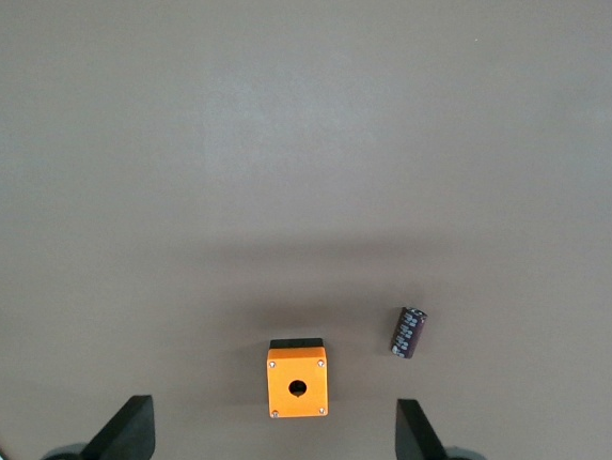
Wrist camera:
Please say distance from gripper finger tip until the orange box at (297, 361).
approximately 13.4 in

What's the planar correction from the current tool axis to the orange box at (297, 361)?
right: 0.1 in, then down: 4.0 in

